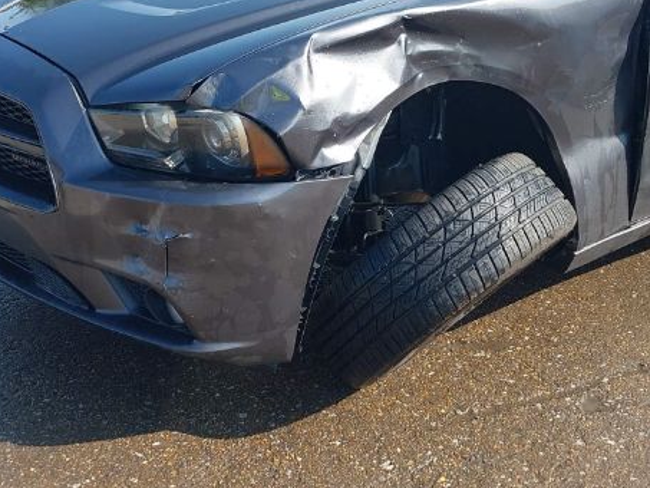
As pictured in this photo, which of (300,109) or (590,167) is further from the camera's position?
(590,167)

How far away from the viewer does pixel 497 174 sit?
9.00 feet

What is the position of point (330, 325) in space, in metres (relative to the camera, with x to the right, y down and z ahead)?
(0.01, 0.22, 2.69)

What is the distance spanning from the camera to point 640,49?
116 inches

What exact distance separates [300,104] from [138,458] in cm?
108

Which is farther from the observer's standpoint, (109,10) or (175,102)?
(109,10)

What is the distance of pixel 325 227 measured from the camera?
2.44 m

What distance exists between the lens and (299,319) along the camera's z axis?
254 cm

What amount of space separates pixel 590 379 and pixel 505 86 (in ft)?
3.19

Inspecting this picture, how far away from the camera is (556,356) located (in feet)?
10.4

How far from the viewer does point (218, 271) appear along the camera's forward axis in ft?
7.85

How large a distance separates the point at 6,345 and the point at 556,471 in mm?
1780

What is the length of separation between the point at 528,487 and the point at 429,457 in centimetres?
27

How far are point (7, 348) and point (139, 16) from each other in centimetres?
121

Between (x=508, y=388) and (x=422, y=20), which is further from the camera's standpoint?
(x=508, y=388)

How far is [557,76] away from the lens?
277 centimetres

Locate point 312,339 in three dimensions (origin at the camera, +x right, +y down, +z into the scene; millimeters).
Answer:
(-38, 268, 2743)

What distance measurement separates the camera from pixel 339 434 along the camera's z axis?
2.76 metres

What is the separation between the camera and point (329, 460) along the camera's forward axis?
2658mm

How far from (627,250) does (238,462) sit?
6.39 ft

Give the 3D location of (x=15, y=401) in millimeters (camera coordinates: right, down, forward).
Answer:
(-931, 471, 2879)
